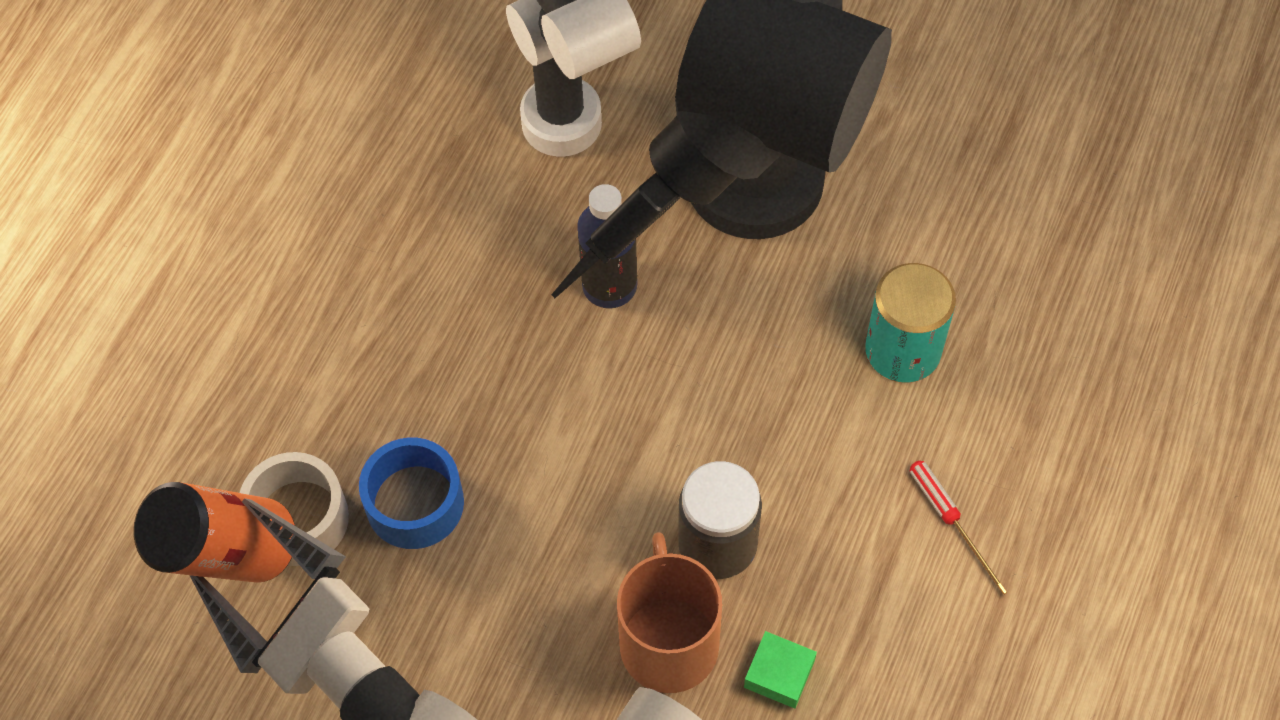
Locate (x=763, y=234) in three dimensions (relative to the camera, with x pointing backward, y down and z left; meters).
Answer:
(-1.894, -0.125, -0.123)

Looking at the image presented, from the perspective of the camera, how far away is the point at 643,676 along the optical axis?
166.9cm

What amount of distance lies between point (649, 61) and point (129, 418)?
0.651m

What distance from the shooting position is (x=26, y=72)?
201.3 cm

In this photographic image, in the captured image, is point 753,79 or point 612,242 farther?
point 612,242

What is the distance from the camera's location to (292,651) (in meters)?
1.369

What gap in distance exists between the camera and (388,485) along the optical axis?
1.787 m

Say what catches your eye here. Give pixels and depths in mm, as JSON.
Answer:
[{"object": "can", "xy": [208, 534], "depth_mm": 1367}, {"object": "mug", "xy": [669, 620], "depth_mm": 1718}]

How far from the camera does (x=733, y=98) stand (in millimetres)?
1290

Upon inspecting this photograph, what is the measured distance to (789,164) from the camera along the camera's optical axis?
1859 mm

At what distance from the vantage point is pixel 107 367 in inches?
72.79

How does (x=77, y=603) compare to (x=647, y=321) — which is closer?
(x=77, y=603)

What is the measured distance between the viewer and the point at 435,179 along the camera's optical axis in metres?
1.944

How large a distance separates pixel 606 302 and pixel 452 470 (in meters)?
0.243

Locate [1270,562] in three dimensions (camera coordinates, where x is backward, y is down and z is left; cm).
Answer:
(-174.0, 18.6, -57.9)

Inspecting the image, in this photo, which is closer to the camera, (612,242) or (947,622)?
(612,242)

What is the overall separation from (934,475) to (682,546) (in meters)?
0.251

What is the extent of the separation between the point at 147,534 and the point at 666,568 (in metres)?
0.474
